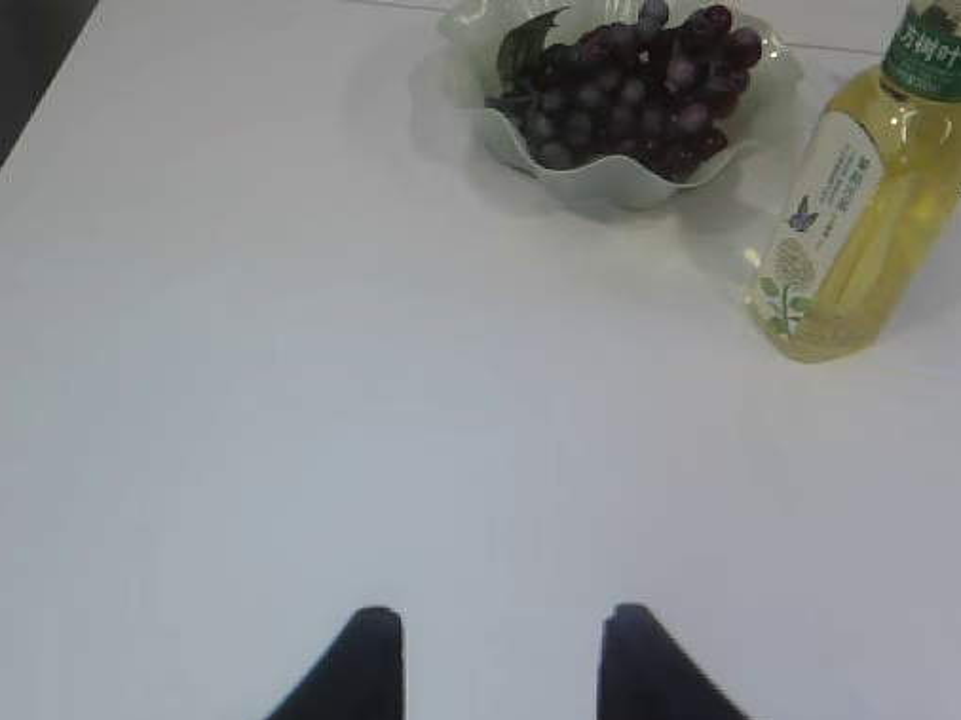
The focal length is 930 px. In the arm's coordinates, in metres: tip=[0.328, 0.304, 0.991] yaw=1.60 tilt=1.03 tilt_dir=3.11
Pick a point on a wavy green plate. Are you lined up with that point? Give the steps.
Wavy green plate: pixel (629, 185)
Where the gripper would land if lowered straight down: below the image
Error right in the image ~ 0.096 m
Error up in the image ~ 0.367 m
Image right, in the arm's axes = (cos(yaw), sin(yaw)) = (cos(1.60), sin(1.60)) = (-0.029, 1.000)
Image up, in the arm's axes = (-sin(yaw), cos(yaw)) = (-1.000, -0.029)
Move = error right * image right + error up * image up = 0.096 * (-0.029, 1.000) + 0.367 * (-1.000, -0.029) = (-0.370, 0.085) m
Target = tip + move = (0.328, 0.304) + (-0.370, 0.085) = (-0.042, 0.389) m
Length of the move = sqrt((-0.370)**2 + 0.085**2) = 0.380 m
Lined up (within 0.02 m)? 0.380 >= 0.02, so no
